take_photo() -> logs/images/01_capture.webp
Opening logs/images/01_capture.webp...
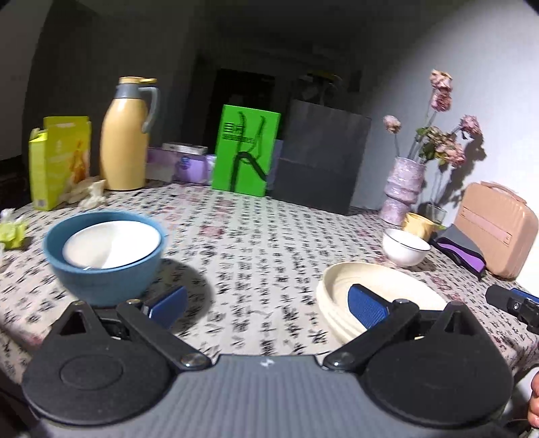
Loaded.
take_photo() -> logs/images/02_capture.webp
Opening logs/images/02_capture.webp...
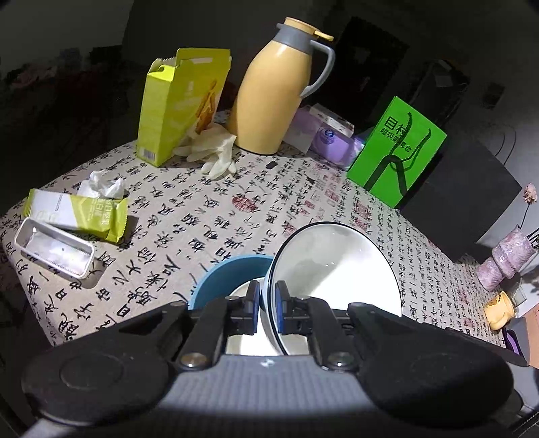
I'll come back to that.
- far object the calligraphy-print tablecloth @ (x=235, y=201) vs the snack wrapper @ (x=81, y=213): calligraphy-print tablecloth
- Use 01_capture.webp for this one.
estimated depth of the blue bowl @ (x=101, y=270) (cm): 18.5
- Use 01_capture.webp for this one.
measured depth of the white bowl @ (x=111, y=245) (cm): 28.3
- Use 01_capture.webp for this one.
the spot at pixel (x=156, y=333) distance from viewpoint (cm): 7.1
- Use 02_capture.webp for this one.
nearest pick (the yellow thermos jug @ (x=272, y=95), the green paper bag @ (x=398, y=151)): yellow thermos jug
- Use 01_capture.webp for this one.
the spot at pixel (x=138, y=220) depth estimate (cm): 30.3
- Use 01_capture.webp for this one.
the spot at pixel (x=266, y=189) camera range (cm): 84.1
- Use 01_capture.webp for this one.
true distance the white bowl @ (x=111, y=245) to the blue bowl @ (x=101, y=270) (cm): 11.4
